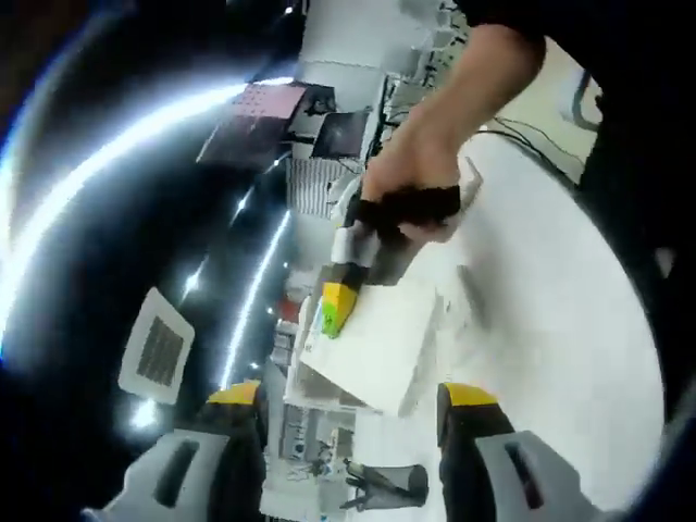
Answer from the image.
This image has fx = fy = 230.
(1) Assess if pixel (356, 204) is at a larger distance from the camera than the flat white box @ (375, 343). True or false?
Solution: True.
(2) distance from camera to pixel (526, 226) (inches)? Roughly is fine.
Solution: About 7 in.
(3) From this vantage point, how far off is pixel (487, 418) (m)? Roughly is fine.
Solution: About 0.06 m.
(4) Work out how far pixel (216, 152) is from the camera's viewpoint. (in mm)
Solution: About 713 mm.
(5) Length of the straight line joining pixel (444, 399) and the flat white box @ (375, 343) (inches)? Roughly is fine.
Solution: About 3 in.
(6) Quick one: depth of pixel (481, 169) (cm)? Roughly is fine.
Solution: About 26 cm.
